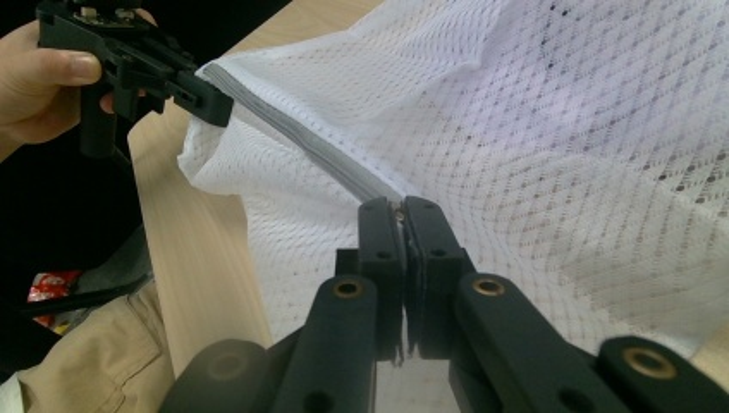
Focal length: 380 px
Query: the zipper @ column 301, row 136 further than 33 centimeters from cam
Answer yes or no. If something is missing from the image, reply 'None'.
Result: no
Query: Need depth of pixel column 322, row 253 from the camera. Report lengths in centimeters. Tell me briefly.
Result: It's roughly 17.8 centimeters from the lens.
